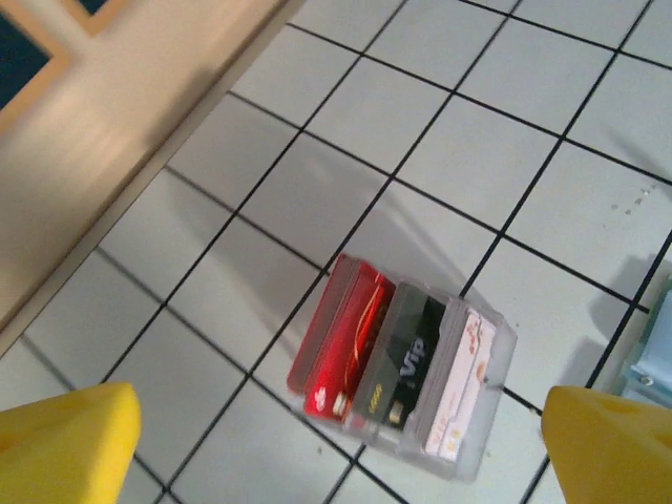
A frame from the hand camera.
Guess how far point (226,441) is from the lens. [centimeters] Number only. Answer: 30.7
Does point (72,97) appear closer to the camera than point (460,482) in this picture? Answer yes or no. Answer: No.
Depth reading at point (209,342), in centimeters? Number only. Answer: 33.5
